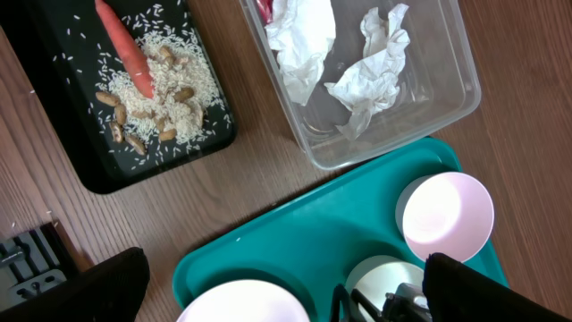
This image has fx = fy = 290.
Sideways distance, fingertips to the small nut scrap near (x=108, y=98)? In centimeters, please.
21.3 cm to the left
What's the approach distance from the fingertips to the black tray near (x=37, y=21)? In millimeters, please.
294 mm
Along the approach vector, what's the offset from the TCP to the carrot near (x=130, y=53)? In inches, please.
10.7 in
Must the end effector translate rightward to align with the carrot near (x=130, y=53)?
No
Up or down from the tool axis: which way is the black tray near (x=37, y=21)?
Up
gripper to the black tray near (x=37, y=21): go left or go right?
Left
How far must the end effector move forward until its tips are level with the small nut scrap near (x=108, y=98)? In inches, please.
10.6 in
